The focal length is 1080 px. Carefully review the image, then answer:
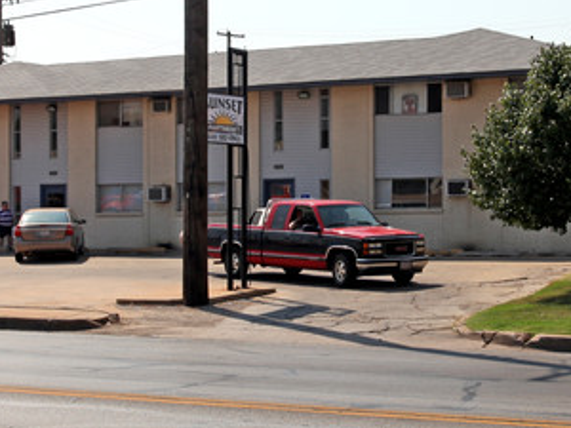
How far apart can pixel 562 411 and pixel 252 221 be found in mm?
16213

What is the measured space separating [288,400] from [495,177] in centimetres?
1046

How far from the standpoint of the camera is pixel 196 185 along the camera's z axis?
18782 mm

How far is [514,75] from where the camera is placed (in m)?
31.3

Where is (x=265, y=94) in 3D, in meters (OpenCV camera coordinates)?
(-0.66, -3.95, 35.53)

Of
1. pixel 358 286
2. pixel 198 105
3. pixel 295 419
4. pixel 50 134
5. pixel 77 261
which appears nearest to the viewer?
pixel 295 419

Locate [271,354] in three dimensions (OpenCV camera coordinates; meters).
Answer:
(-0.18, 1.74, 13.50)

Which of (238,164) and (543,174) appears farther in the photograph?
(238,164)

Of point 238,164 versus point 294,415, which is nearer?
point 294,415

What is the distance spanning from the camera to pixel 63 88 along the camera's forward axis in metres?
39.4

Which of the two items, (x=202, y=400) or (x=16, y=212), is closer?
(x=202, y=400)

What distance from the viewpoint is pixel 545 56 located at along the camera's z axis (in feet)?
63.8

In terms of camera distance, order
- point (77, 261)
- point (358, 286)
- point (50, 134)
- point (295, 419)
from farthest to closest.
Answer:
point (50, 134) > point (77, 261) > point (358, 286) > point (295, 419)

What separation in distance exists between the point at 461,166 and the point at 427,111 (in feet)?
6.85

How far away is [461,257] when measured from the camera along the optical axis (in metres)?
31.0

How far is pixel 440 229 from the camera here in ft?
108

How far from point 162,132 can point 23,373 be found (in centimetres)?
2614

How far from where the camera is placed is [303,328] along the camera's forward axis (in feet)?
54.2

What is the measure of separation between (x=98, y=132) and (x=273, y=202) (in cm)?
1567

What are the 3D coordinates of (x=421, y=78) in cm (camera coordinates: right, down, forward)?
(409, -406, 3246)

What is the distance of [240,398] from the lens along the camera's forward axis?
32.3ft

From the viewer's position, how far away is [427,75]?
105 feet

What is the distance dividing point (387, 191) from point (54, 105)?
1307 centimetres
